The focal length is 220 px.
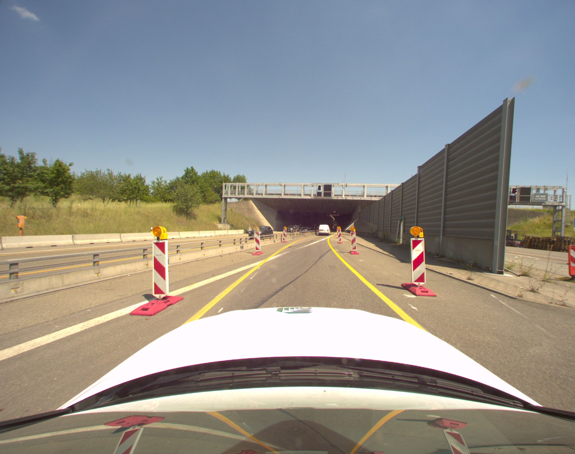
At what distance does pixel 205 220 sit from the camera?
38470mm

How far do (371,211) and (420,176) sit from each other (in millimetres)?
23376

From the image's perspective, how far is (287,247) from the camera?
51.8ft

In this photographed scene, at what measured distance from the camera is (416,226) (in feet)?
49.2

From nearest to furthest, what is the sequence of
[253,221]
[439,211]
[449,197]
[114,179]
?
[449,197], [439,211], [114,179], [253,221]

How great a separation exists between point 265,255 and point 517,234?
51.7m

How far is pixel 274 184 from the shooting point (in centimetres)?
3950

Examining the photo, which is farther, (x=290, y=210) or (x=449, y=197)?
(x=290, y=210)

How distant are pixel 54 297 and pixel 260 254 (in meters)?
7.83

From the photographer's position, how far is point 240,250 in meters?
13.6

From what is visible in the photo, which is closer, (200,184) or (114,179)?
(114,179)

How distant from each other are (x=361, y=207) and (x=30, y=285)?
188 ft

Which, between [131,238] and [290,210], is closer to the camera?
[131,238]

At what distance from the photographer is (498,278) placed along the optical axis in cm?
645

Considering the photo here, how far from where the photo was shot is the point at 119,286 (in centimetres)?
559

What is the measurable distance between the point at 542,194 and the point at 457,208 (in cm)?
3602

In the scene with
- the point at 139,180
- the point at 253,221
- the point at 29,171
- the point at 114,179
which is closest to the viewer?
the point at 29,171

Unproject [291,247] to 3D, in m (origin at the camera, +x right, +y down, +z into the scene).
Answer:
(-0.01, 1.54, 15.48)

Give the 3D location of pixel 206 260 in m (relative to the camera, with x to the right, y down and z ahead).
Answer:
(-3.89, 1.57, 9.85)

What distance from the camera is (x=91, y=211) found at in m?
23.9

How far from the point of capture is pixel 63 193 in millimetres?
21905

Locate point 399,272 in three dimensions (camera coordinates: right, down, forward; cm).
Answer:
(361, 154, 723)

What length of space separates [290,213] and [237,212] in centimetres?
2616
